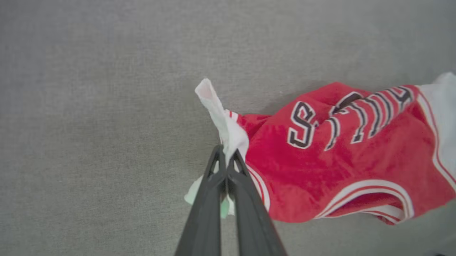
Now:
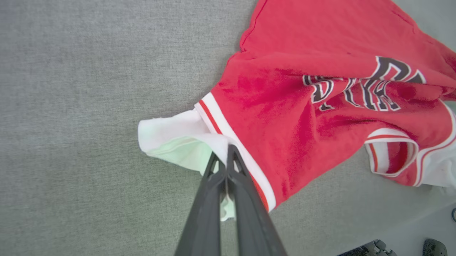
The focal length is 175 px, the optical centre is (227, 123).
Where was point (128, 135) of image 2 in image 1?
[177, 218]
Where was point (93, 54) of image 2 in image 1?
[150, 158]
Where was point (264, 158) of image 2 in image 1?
hidden
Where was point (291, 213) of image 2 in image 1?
out of view
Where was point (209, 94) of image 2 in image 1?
hidden
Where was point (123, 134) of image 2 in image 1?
[173, 217]
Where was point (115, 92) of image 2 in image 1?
[167, 187]
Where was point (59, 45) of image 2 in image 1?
[125, 152]
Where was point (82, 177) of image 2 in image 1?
[145, 248]
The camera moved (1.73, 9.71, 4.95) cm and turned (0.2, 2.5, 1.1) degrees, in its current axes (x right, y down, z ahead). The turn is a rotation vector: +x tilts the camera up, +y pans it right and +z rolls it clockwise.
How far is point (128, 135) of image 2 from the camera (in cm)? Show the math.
In image 1: (177, 218)
Lens distortion: small
With the camera's turn undone = (177, 218) rotated by (-0.2, -2.5, -1.1) degrees = (170, 221)
Disparity in y = 221 − 135 = 86 px
Pixels from centre = 221 − 123 = 98 px
Depth = (focal length × move down − pixels from centre × move ahead) ÷ disparity = (175 × 9.71 − 98 × 4.95) ÷ 86 = (1699.25 − 485.1) ÷ 86 = 1214.15 ÷ 86 = 14.1 cm
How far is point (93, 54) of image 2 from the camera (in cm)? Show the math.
In image 1: (150, 158)
Lens distortion: small
With the camera's turn undone = (150, 158) rotated by (-0.2, -2.5, -1.1) degrees = (141, 161)
Disparity in y = 161 − 54 = 107 px
Pixels from centre = 161 − 123 = 38 px
Depth = (focal length × move down − pixels from centre × move ahead) ÷ disparity = (175 × 9.71 − 38 × 4.95) ÷ 107 = (1699.25 − 188.1) ÷ 107 = 1511.15 ÷ 107 = 14.1 cm
